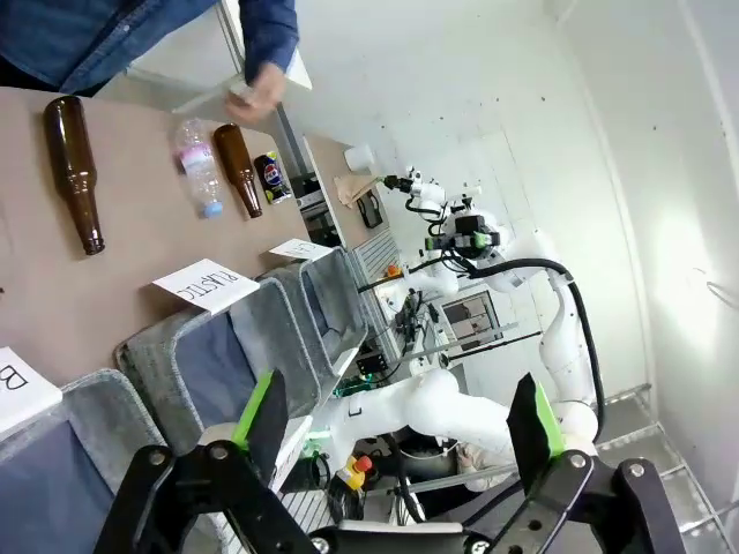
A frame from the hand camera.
Measure the surface at (x=377, y=102) to the surface at (x=667, y=283), straight line.
Answer: ~2.75 meters.
camera to the surface at (x=139, y=148) distance pls
Answer: ~0.54 meters.
Estimate depth: the surface at (x=539, y=196).
Answer: ~3.14 meters.
